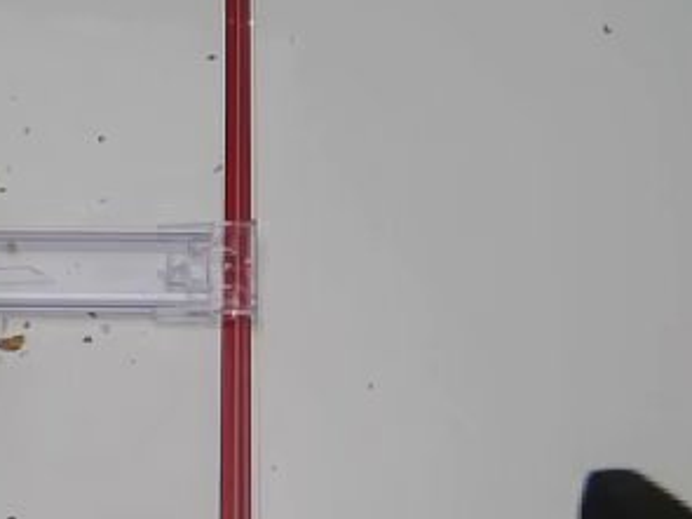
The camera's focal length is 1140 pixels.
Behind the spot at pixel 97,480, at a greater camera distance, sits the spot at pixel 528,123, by 0.105 m.
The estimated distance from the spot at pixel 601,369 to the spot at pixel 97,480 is 0.172 m.
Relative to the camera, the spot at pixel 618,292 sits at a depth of 0.419 m.
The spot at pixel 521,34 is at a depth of 0.492 m.
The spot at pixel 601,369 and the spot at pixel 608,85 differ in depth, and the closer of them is the spot at pixel 601,369.
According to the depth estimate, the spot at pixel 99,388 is 0.376 m from the camera.
